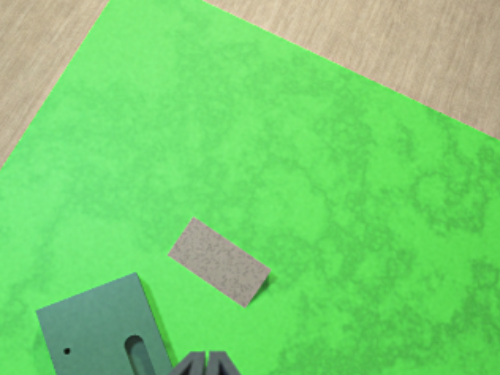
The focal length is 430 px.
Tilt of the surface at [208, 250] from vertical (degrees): 73°
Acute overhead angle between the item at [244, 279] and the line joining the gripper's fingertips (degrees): 35°
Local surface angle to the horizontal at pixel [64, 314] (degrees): 0°
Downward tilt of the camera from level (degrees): 69°
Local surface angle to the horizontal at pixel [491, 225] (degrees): 0°
